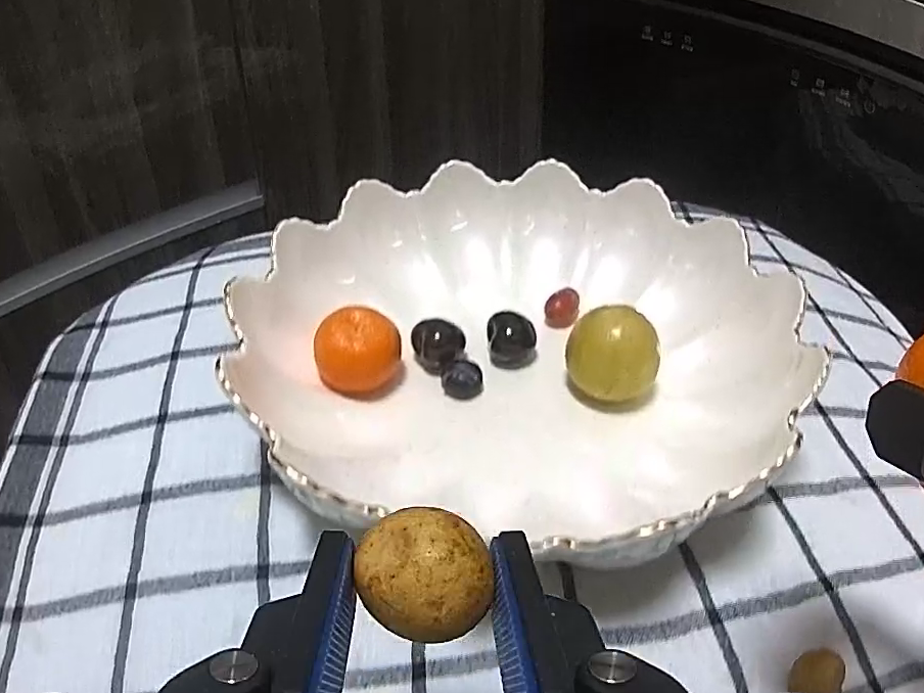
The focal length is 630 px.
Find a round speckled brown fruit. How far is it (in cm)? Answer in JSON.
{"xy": [422, 570], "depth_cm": 10.7}
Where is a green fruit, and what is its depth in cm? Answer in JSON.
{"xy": [613, 352], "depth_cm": 28.9}
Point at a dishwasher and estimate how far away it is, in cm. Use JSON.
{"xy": [785, 102], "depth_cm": 50.3}
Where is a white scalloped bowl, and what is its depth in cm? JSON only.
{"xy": [724, 266], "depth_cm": 32.2}
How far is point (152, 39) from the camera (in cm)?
52.2
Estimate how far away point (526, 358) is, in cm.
34.0
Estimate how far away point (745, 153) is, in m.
0.578
